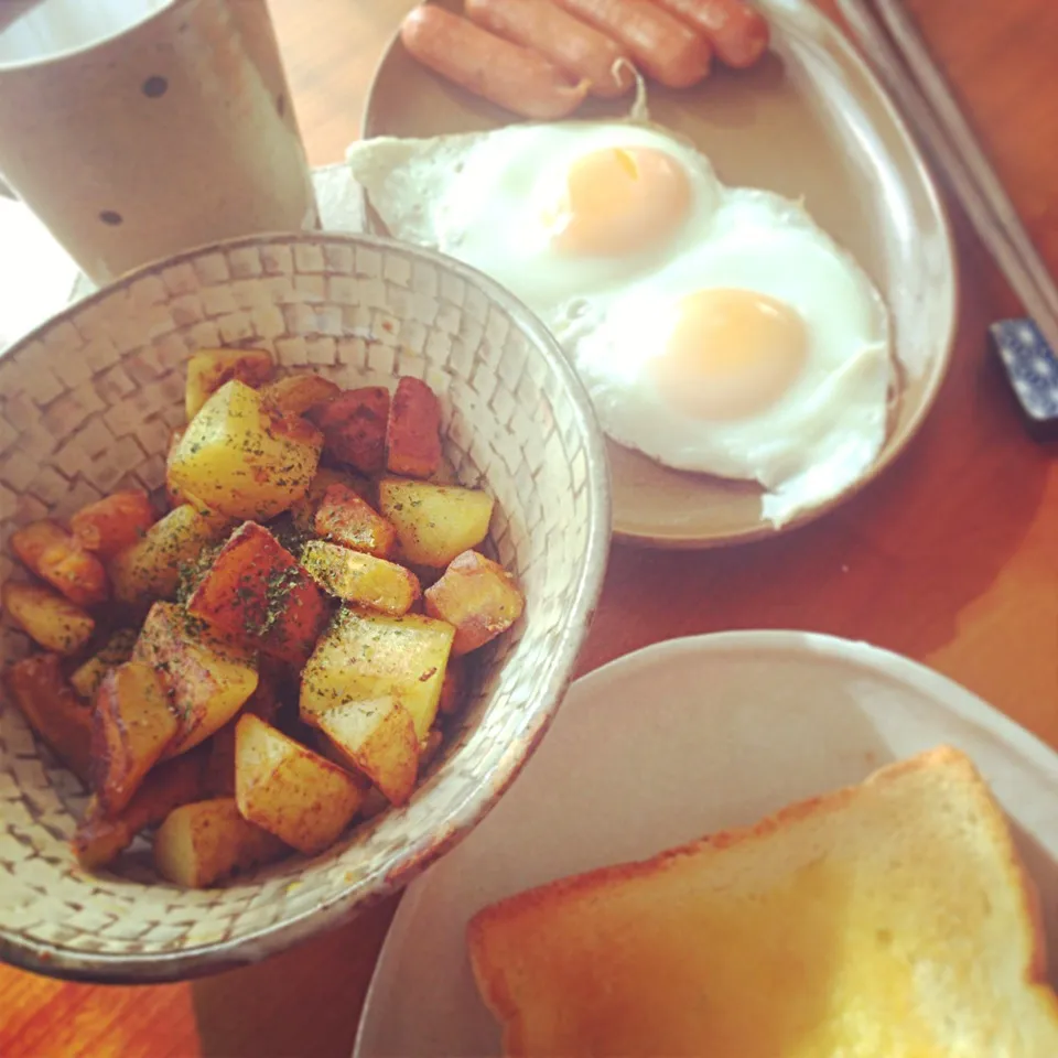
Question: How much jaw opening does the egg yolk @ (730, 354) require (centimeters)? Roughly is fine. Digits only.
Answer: 4

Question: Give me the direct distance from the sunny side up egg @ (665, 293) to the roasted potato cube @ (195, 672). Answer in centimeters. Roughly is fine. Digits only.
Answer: 19

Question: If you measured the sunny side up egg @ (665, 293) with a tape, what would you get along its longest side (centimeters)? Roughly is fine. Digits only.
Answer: 16

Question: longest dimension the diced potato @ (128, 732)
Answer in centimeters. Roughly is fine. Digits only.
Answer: 3

